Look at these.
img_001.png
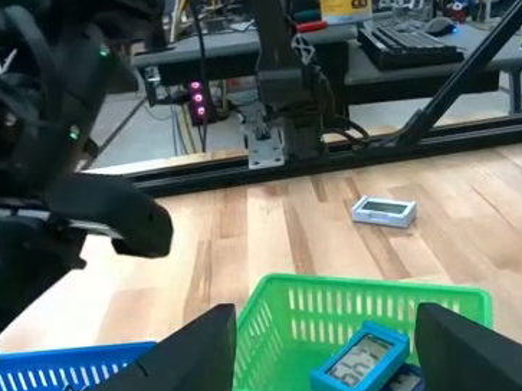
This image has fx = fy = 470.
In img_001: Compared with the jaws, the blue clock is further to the right in the image.
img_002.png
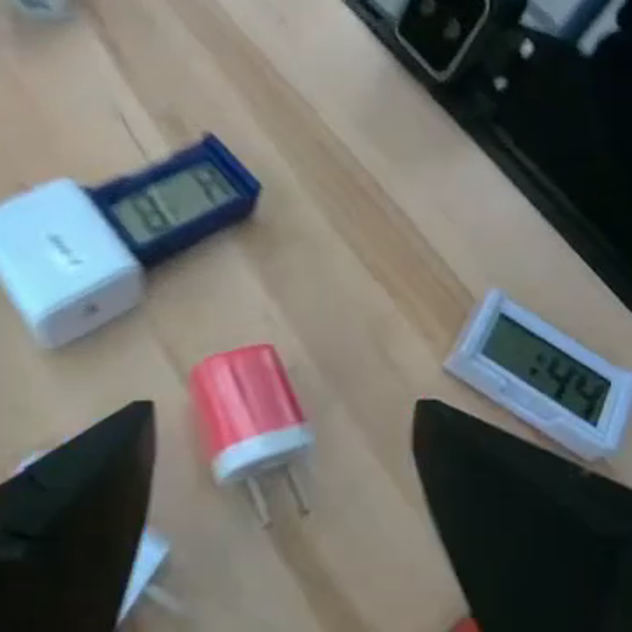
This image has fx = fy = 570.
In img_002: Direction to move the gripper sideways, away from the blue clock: right.
